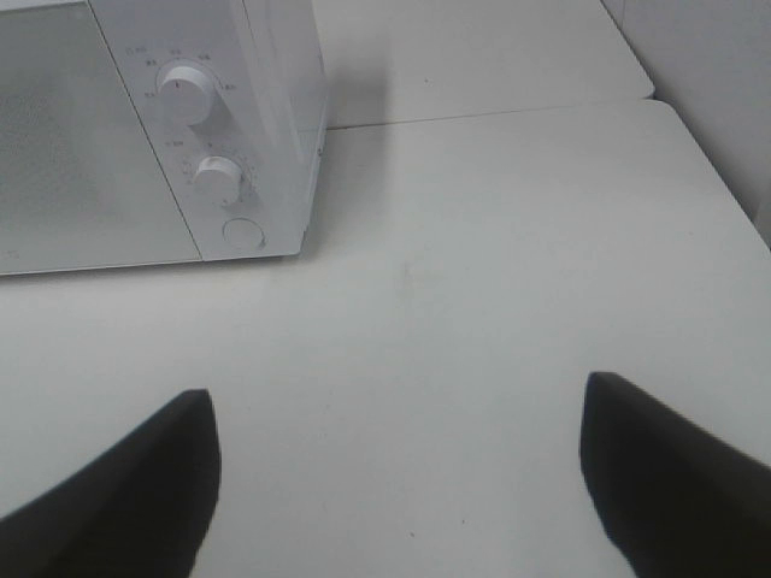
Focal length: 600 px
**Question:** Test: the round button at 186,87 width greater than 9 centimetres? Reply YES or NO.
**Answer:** NO

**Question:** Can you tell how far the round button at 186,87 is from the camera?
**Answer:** Around 16.4 inches.

